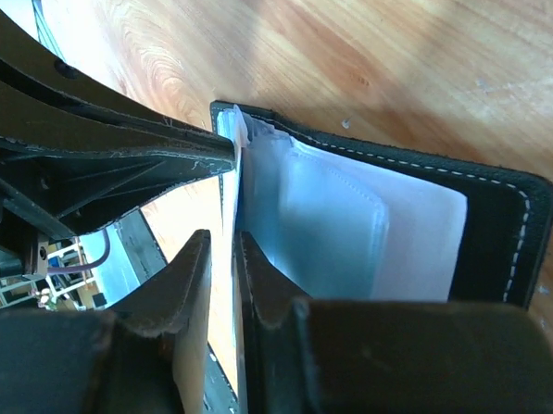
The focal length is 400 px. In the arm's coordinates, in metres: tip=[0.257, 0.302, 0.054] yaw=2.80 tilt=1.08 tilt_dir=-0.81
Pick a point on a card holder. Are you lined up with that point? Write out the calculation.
Card holder: pixel (512, 196)
Where the gripper would land if it went straight down: (269, 216)
Gap right in the picture: about 0.077 m
Gap up in the picture: about 0.040 m
Picture right, in the arm's axes = (cos(yaw), sin(yaw)) = (cos(2.80), sin(2.80)) = (-0.942, 0.335)
Picture up, in the arm's axes = (-sin(yaw), cos(yaw)) = (-0.335, -0.942)
Move = gap right * picture right + gap up * picture up = 0.077 * (-0.942, 0.335) + 0.040 * (-0.335, -0.942) = (-0.086, -0.012) m
Target = tip + move = (0.257, 0.302) + (-0.086, -0.012) = (0.171, 0.290) m
Distance to move = sqrt((-0.086)^2 + (-0.012)^2) = 0.087 m
Lined up (within 0.02 m)? 0.087 >= 0.02, so no
